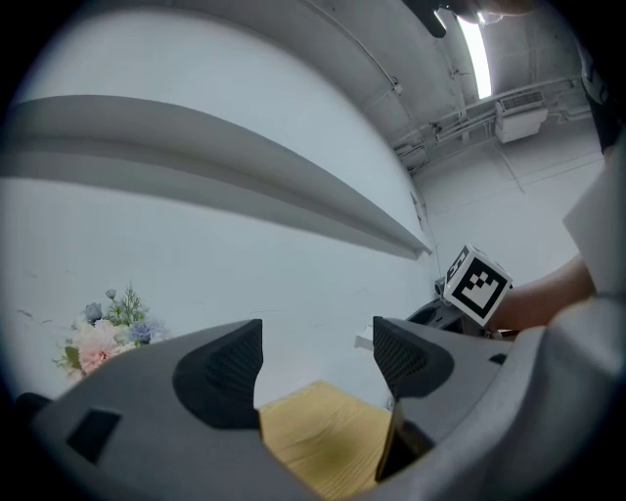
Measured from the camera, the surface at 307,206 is 61cm away.
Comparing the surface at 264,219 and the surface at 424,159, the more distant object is the surface at 424,159.
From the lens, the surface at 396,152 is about 206cm away.
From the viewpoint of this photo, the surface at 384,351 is 8cm away.
